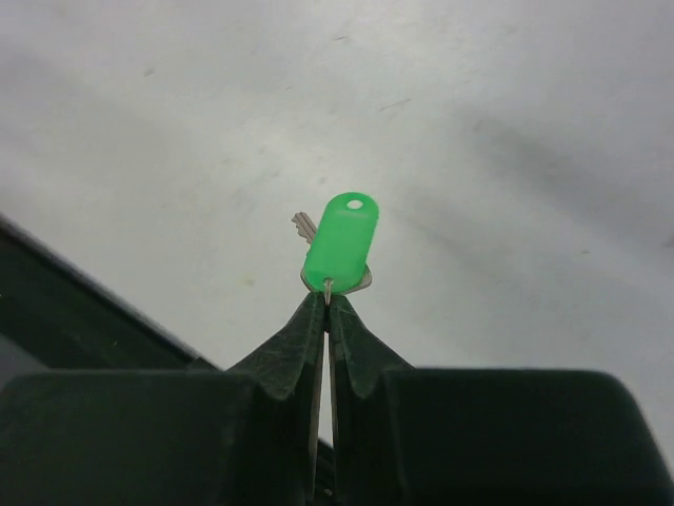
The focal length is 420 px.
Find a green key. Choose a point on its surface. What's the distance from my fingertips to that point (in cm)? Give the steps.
Where the fingertips would meet: pixel (326, 303), depth ~ 14.9 cm
Green key: pixel (340, 247), depth ~ 15.8 cm
Ahead = object depth - fingertip depth = 15.8 - 14.9 = 0.9 cm
Right of the fingertips ~ 0.5 cm
Down from the fingertips ~ -2.0 cm
Straight-line distance = sqrt(ahead**2 + right**2 + down**2) = sqrt(0.9**2 + 0.5**2 + (-2.0)**2) = 2.2 cm
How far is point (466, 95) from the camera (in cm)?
26.7
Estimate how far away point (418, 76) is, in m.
0.27
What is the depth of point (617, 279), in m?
0.28
